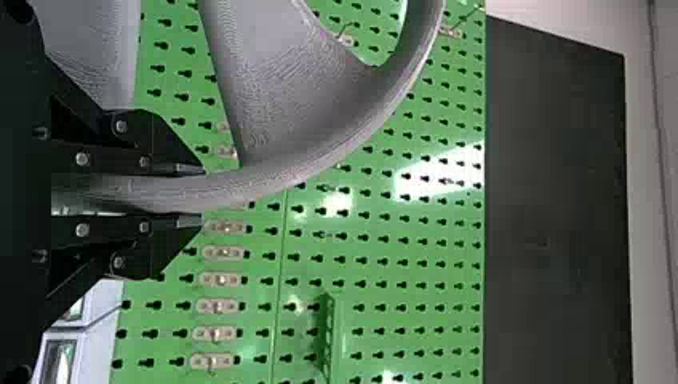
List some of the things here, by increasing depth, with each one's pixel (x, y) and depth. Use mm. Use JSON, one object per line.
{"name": "small metal bracket", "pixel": [208, 362], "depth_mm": 618}
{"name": "small metal bracket", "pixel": [200, 333], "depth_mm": 621}
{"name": "small metal bracket", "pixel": [215, 306], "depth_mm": 632}
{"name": "small metal bracket", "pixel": [208, 279], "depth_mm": 636}
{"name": "small metal bracket", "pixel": [211, 252], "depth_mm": 643}
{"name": "small metal bracket", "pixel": [229, 228], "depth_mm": 659}
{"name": "green perforated metal panel", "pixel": [370, 269], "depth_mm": 735}
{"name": "small metal bracket", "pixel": [454, 32], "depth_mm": 870}
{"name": "black panel", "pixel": [558, 285], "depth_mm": 969}

